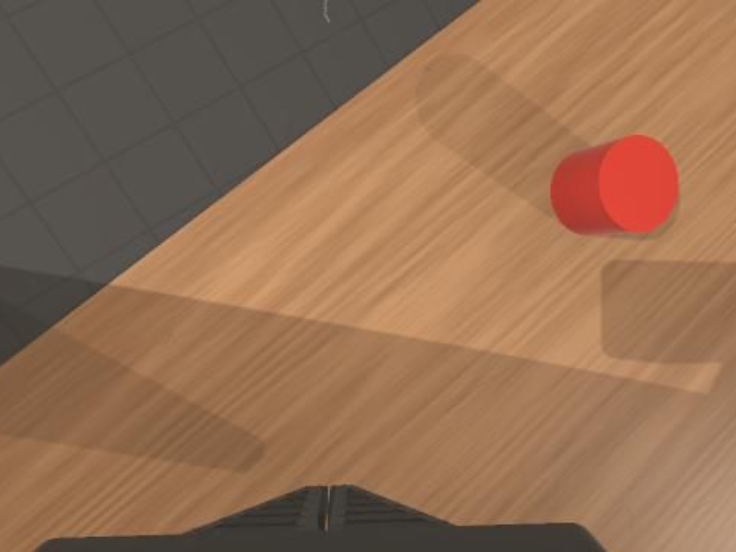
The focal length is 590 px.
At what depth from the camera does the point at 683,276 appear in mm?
207

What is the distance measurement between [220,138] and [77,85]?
0.038 meters

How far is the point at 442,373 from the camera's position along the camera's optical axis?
0.180 metres

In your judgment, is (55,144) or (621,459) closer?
(55,144)

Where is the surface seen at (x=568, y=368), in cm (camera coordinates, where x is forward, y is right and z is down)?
(19.4, 6.6, 3.0)

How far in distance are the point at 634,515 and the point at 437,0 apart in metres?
0.181

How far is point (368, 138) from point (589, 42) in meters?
0.084

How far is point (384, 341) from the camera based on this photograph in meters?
0.174

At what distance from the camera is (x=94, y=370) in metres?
0.151

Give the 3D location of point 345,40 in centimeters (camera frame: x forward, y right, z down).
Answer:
(17.0, -0.6, -6.8)

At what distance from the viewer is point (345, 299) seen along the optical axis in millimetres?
171

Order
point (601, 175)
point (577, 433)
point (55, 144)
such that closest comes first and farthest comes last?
point (55, 144) < point (601, 175) < point (577, 433)

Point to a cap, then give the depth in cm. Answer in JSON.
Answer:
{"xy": [615, 187], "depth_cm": 17.0}

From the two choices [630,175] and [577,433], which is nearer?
[630,175]

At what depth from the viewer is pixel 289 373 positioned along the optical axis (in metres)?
0.166

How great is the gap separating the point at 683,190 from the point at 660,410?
0.076 m

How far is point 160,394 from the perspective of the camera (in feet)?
0.512

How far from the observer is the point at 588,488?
197 millimetres
